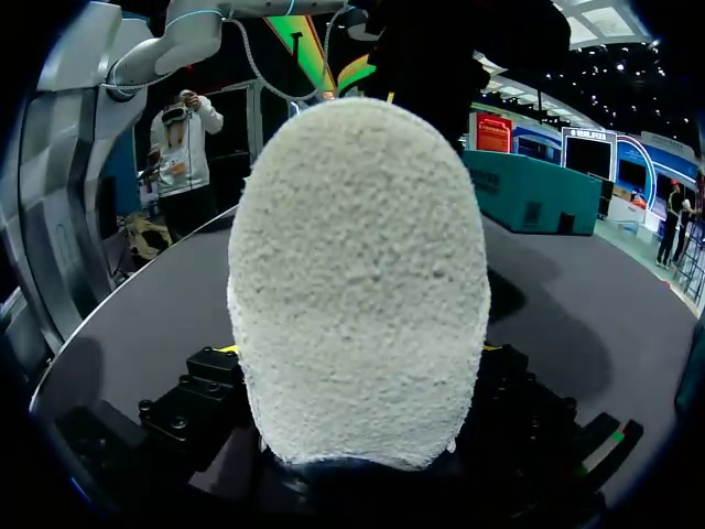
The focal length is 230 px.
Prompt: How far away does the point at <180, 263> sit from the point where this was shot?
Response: 27.0 centimetres

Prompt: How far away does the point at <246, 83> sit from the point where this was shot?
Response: 337.8 centimetres

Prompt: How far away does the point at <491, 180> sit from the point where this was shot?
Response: 41.6 centimetres

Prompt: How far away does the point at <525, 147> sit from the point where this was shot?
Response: 467.9 centimetres

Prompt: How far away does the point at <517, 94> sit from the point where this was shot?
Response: 475.9 centimetres

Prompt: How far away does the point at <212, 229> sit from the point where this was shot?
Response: 40.8 centimetres

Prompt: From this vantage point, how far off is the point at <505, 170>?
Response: 36.2 centimetres

